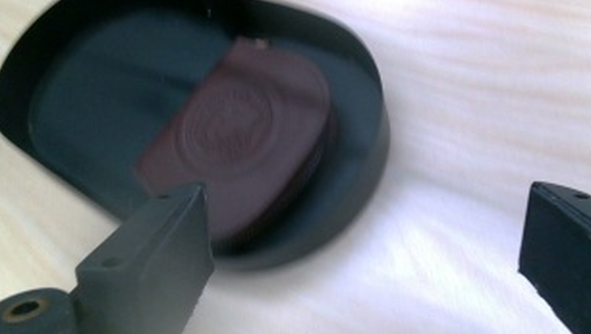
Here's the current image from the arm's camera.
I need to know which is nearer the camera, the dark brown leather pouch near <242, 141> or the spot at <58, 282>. The dark brown leather pouch near <242, 141>
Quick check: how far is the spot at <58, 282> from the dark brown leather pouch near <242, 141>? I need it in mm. About 141 millimeters
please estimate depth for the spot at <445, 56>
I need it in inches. About 9 inches
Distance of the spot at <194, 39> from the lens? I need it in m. About 0.31 meters
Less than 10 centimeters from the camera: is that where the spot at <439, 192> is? No
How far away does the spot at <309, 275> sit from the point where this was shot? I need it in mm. About 204 millimeters
